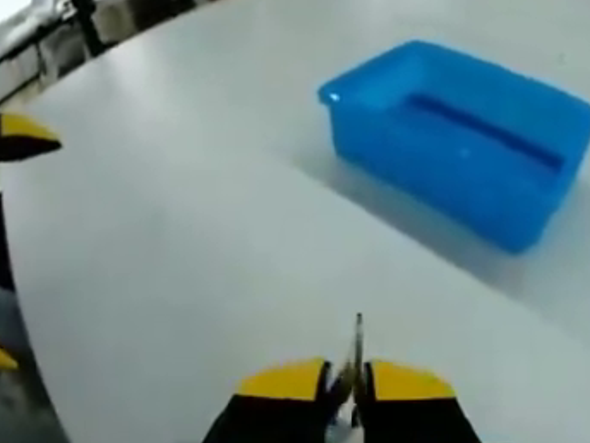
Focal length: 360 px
Camera-to-spot at pixel [252, 215] range? In inches, please. Reply in plain English.
Estimated at 9.6 inches.
Camera-to-spot at pixel [115, 160] range? In inches, please. Reply in plain English.
Estimated at 12.5 inches.
Camera-to-spot at pixel [252, 248] range? In inches, please. Reply in plain English.
Estimated at 8.8 inches.
Camera-to-spot at pixel [172, 254] range? In inches, please. Reply in plain English.
Estimated at 9.1 inches.
Camera-to-spot at pixel [443, 50] range? In inches, please. Reply in plain English.
Estimated at 10.0 inches.
Camera-to-spot at pixel [434, 0] range? In inches, please. Reply in plain English.
Estimated at 19.8 inches.
How far apart are the spot at pixel [172, 254] and the spot at pixel [443, 50] in real space, point to point? In inches, please. Reply in plain English.
Around 10.2 inches, point to point.
